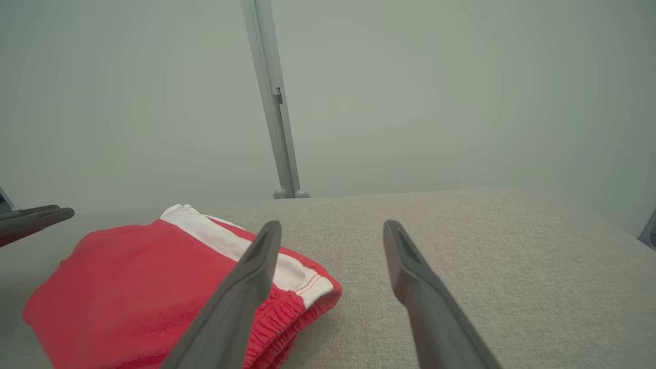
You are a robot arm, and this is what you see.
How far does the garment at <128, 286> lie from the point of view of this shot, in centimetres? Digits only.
20.0
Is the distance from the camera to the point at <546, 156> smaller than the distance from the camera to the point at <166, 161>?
Yes
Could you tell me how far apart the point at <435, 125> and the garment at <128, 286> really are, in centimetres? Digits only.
62.2
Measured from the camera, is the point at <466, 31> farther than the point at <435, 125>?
No
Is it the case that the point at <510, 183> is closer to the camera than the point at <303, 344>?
No
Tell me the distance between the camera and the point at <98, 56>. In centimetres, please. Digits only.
58.2
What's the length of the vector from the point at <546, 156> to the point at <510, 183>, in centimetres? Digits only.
9.7
